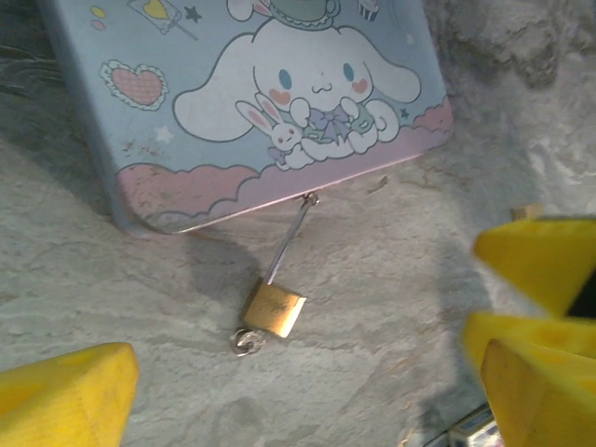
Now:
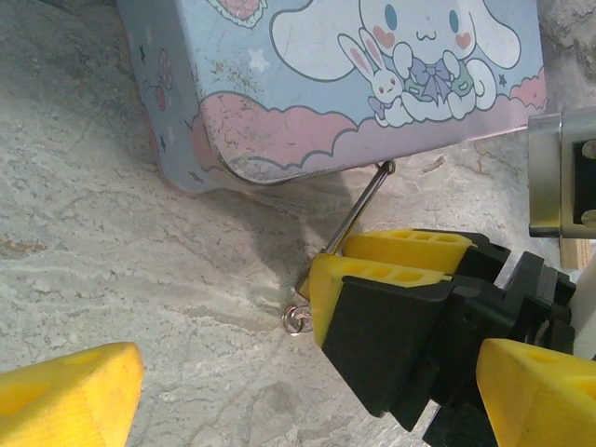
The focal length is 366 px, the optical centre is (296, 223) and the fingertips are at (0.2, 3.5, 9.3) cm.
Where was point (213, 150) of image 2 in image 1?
[130, 210]
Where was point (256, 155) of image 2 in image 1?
[167, 209]
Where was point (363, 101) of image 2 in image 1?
[263, 152]
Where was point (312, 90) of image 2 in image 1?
[214, 151]
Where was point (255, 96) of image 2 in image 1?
[163, 163]
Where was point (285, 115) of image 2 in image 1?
[191, 174]
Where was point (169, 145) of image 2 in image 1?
[114, 201]
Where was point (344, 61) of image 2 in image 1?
[242, 123]
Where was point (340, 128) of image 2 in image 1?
[243, 178]
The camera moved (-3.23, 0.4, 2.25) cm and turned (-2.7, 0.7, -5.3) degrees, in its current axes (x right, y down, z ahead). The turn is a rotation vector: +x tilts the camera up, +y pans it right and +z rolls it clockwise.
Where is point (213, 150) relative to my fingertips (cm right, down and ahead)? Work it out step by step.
In image 1: (130, 210)
Lens distortion: small
Without the rotation = (130, 210) rotated by (2.7, -0.7, 5.3) degrees = (127, 177)
Disparity in x = 127 - 213 = -86 px
Pixels from centre = 127 - 296 = -169 px
Depth = (focal length * move right - pixels from centre * move ahead) / disparity = (366 * (-3.23) - (-169) * 2.25) / (-86) = (-1182.18 - (-380.25)) / (-86) = -801.93 / (-86) = 9.3 cm
Right of the camera = (x - centre x) * depth / focal length = (213 - 296) * 9.3 / 366 = -2.1 cm
Down from the camera = (y - centre y) * depth / focal length = (150 - 223) * 9.3 / 366 = -1.9 cm
Offset = (right, down, depth) - fingertips = (-2.1, -1.9, 9.3) - (0.2, 3.5, 9.3) = (-2.3, -5.4, 0.0) cm
Between the fingers? no
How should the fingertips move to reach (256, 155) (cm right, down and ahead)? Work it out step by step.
In image 1: (167, 209)
Lens distortion: small
Without the rotation = (167, 209) rotated by (2.7, -0.7, 5.3) degrees = (164, 179)
Disparity in x = 164 - 256 = -92 px
Pixels from centre = 164 - 296 = -132 px
Depth = (focal length * move right - pixels from centre * move ahead) / disparity = (366 * (-3.23) - (-132) * 2.25) / (-92) = (-1182.18 - (-297)) / (-92) = -885.18 / (-92) = 9.6 cm
Right of the camera = (x - centre x) * depth / focal length = (256 - 296) * 9.6 / 366 = -1.0 cm
Down from the camera = (y - centre y) * depth / focal length = (155 - 223) * 9.6 / 366 = -1.8 cm
Offset = (right, down, depth) - fingertips = (-1.0, -1.8, 9.6) - (0.2, 3.5, 9.3) = (-1.2, -5.3, 0.3) cm
Between the fingers? no
